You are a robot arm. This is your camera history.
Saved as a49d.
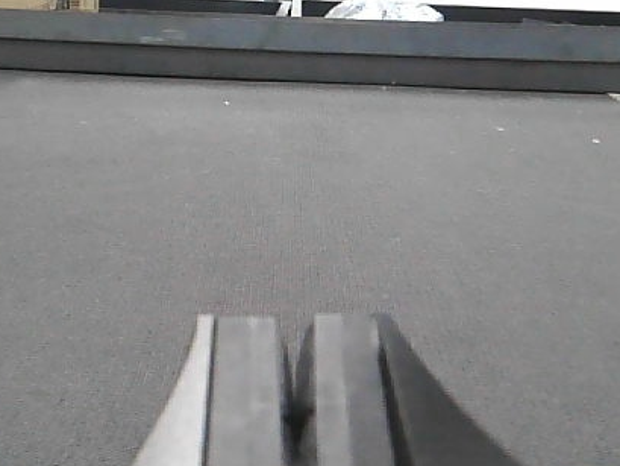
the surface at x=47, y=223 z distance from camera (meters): 0.538
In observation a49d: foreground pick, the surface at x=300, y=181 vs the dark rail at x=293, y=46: surface at x=300, y=181
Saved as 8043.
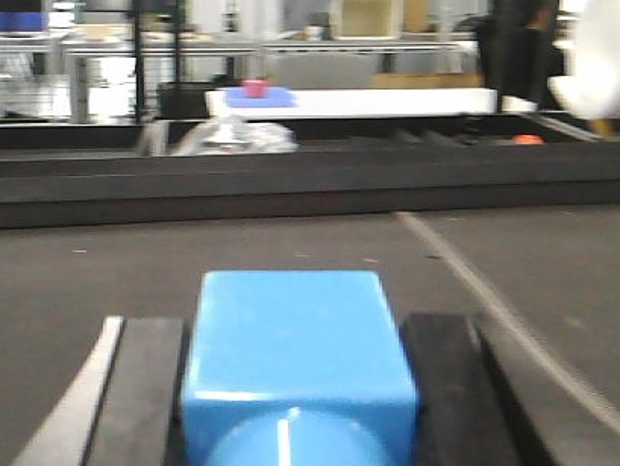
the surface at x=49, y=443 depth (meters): 0.091
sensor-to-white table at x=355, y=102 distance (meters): 2.367
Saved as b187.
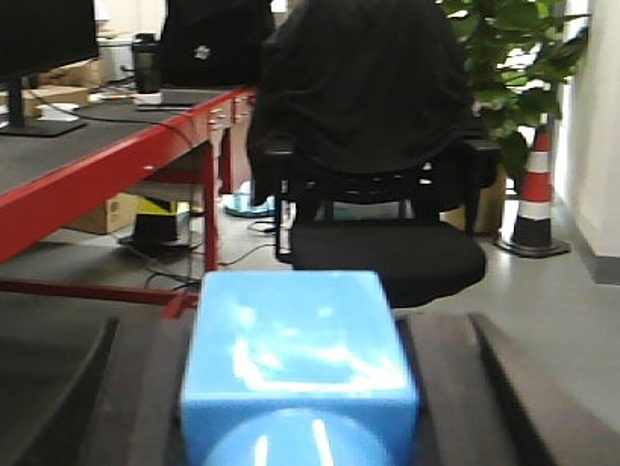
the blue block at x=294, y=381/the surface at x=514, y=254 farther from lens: surface at x=514, y=254
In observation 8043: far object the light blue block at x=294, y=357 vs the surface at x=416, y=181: surface at x=416, y=181
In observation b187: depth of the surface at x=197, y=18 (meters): 2.368
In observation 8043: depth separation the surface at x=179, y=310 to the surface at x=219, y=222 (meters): 0.282
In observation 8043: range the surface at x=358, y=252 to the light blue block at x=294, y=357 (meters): 0.926
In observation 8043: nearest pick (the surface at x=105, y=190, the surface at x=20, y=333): surface at x=20, y=333
